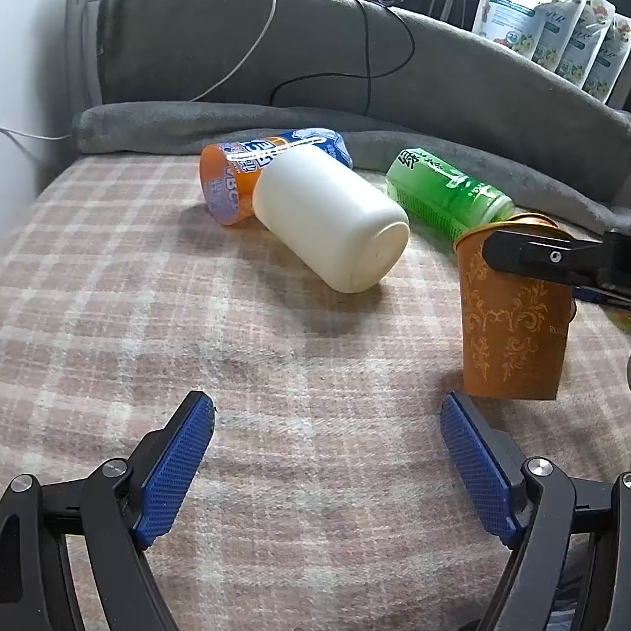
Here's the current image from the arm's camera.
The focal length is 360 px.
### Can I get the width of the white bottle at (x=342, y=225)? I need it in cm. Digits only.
7

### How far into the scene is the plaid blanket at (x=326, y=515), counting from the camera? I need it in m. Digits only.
0.14

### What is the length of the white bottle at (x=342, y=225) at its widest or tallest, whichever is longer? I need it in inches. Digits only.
4

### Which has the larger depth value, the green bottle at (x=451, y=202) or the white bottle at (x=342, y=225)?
green bottle

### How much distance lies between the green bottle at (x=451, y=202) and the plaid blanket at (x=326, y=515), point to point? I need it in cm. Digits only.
26

